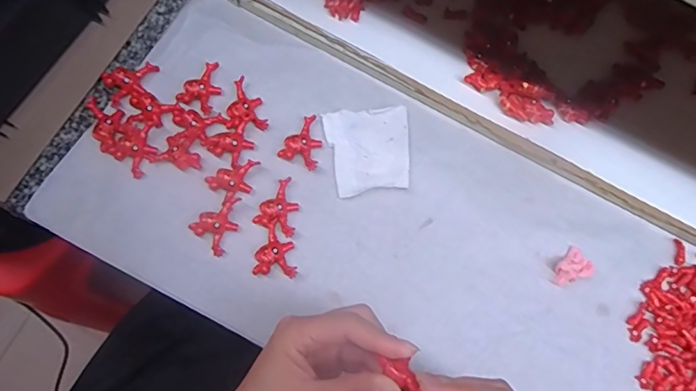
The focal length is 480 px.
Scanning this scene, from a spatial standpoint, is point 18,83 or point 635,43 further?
point 635,43

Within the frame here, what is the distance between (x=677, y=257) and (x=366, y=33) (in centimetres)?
33.8

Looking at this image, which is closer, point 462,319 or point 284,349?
point 284,349

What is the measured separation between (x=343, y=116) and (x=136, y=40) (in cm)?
20.0

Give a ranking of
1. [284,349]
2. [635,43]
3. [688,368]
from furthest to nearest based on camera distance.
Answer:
[635,43] → [688,368] → [284,349]

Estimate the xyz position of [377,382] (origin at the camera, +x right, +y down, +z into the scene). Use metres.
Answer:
(0.017, 0.103, 0.267)

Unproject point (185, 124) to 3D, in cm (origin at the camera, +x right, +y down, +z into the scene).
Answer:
(-14.0, -6.1, 41.5)

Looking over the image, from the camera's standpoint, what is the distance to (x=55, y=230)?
1.287 ft

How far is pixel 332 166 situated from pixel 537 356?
0.229 meters

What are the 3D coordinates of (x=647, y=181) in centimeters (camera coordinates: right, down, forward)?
(26.5, -1.3, 42.8)

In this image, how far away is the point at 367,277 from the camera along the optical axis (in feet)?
1.323

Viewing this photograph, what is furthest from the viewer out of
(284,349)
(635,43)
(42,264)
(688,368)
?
(42,264)

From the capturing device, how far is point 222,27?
448 mm

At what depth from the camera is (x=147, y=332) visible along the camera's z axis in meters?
0.502

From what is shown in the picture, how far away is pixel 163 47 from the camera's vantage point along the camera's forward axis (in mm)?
437

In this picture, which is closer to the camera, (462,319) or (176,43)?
(462,319)

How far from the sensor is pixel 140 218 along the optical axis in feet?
1.315

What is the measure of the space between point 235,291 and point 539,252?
10.16 inches

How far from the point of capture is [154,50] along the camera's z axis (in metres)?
0.434

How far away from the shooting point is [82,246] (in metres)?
0.391

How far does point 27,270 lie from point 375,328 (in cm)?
55.0

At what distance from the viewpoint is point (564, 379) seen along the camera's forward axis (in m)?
0.386

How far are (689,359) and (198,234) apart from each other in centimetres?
41.4
